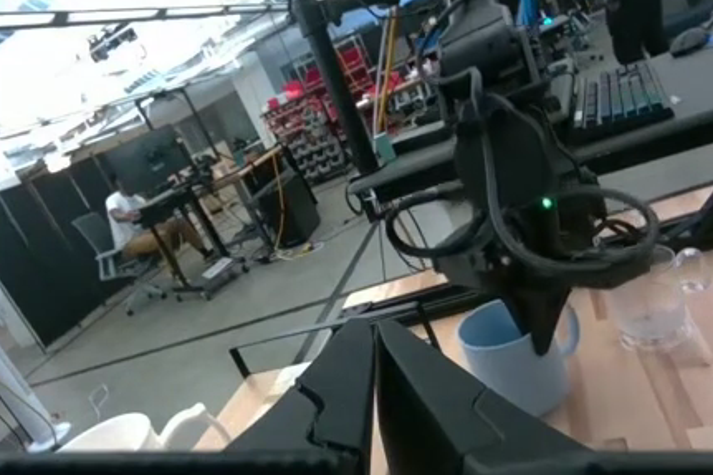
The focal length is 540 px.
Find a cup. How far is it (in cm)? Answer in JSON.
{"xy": [523, 374], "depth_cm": 48.4}
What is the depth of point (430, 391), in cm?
7.3
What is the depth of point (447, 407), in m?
0.07
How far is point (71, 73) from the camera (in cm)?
490.3
